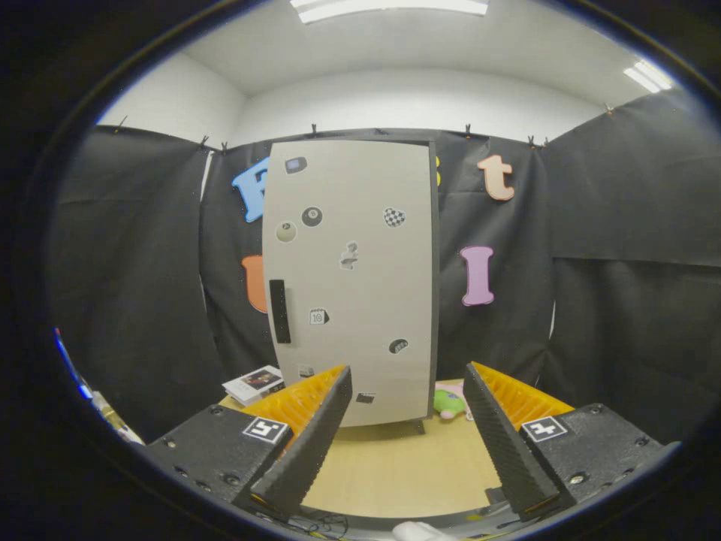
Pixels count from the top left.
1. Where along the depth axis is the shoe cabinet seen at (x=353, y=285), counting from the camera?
520 mm
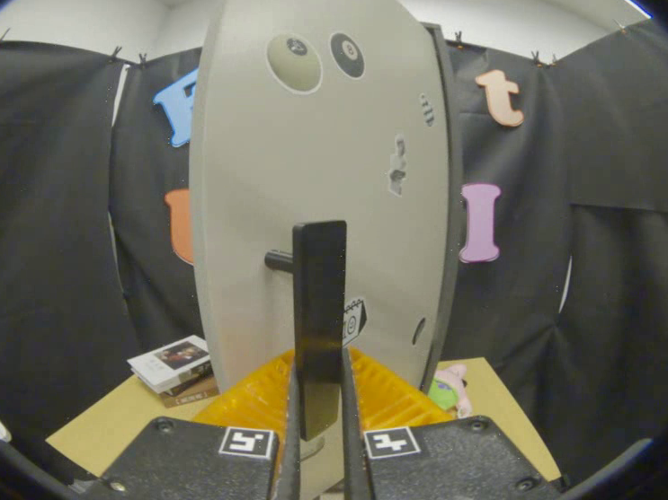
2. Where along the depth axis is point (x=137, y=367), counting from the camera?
615 mm
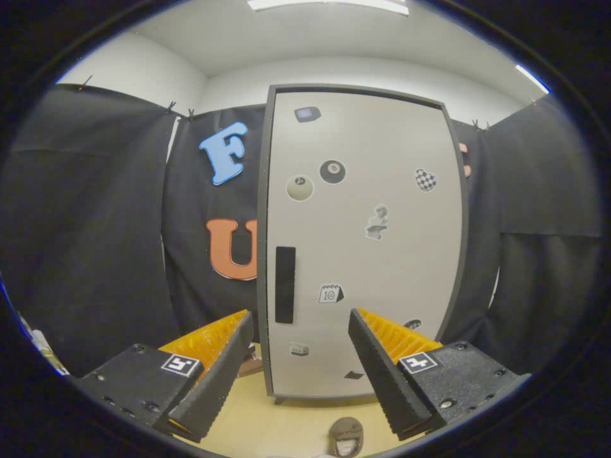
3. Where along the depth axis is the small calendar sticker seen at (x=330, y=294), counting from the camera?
336 mm
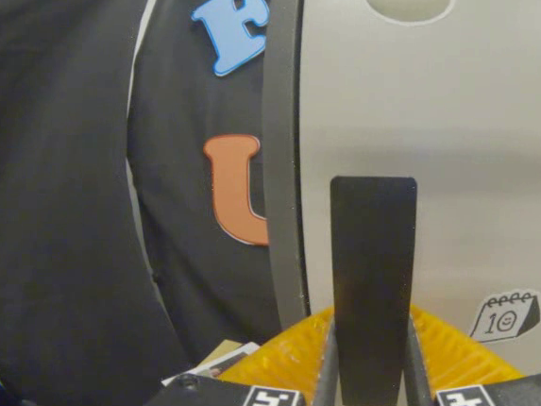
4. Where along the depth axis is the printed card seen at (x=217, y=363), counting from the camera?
615 mm
